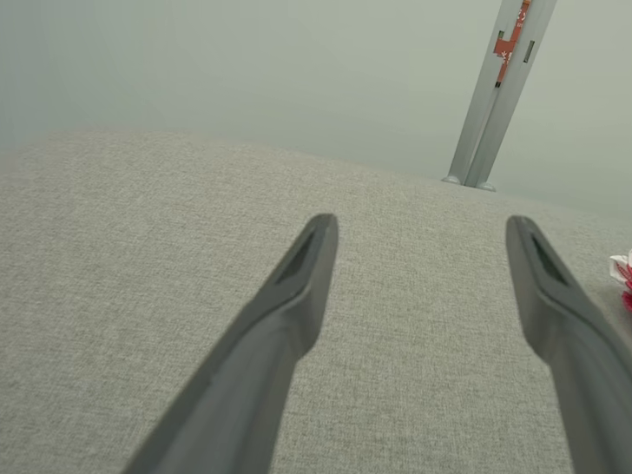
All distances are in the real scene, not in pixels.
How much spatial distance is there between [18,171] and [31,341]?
0.19 meters

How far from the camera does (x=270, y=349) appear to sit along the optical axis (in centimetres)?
7.6

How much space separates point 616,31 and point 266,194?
612 millimetres

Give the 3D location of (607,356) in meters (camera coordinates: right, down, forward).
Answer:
(0.044, 0.019, 0.059)

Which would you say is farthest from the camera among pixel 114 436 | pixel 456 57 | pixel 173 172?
pixel 456 57

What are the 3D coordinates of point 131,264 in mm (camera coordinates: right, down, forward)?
(-110, 16, 287)

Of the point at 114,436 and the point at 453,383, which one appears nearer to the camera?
the point at 114,436

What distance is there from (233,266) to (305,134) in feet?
1.66

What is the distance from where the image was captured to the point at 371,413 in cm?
21.5

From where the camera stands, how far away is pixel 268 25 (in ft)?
2.17

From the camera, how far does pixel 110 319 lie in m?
0.25

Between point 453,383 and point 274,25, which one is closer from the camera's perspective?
point 453,383

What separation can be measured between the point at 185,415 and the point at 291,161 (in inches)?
15.05

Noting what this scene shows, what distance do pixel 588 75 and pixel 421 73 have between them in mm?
278

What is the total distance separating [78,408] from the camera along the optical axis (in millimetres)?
213

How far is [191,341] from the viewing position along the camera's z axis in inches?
9.58

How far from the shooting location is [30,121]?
82.8 cm

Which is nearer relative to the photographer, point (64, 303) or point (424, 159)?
point (64, 303)

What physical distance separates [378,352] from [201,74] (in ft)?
2.06

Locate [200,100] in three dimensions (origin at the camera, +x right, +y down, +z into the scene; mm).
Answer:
(-189, -231, 751)

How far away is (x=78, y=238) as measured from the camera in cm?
30.5

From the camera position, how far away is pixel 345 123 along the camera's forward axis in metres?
0.73

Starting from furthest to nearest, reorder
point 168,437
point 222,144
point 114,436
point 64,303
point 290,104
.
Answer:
1. point 290,104
2. point 222,144
3. point 64,303
4. point 114,436
5. point 168,437
